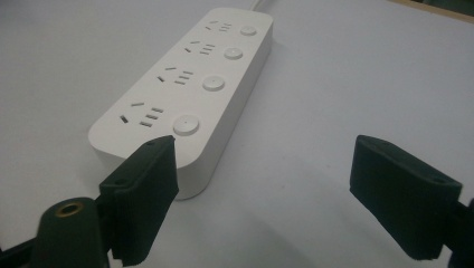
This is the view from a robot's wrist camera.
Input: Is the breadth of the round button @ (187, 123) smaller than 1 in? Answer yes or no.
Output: yes
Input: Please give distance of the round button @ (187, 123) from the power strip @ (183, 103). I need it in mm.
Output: 20 mm
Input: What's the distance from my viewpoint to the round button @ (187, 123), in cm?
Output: 13.9 cm
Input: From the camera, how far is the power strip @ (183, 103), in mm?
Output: 153 mm
